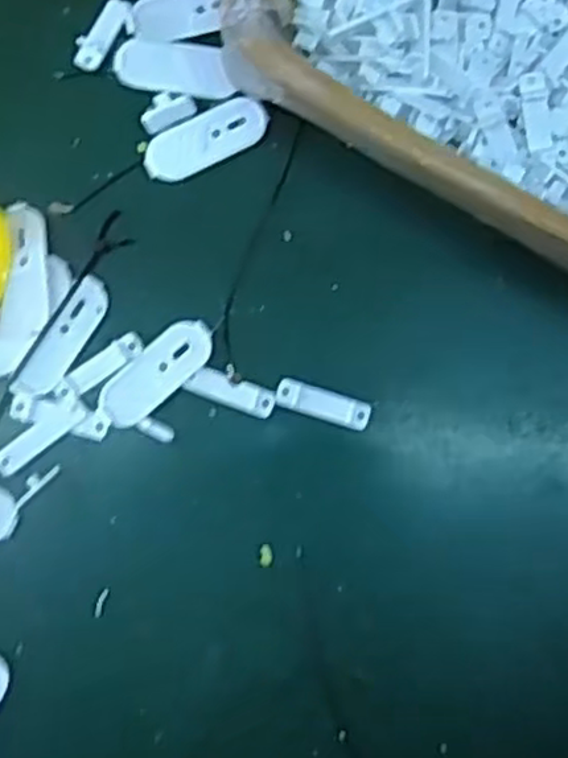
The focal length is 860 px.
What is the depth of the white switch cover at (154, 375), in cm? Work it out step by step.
Edge pixels: (105, 421), (207, 327)
Real span ~ 5.3 cm
Span in the image = sqrt((207 - 105)**2 + (421 - 327)**2) = 139 px
Depth = focal length * real span / span in the image = 860 * 5.3 / 139 = 32.8 cm
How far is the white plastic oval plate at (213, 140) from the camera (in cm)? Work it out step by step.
Edge pixels: (145, 169), (266, 111)
Real span ~ 5.3 cm
Span in the image = sqrt((266 - 145)**2 + (169 - 111)**2) = 134 px
Depth = focal length * real span / span in the image = 860 * 5.3 / 134 = 34.0 cm
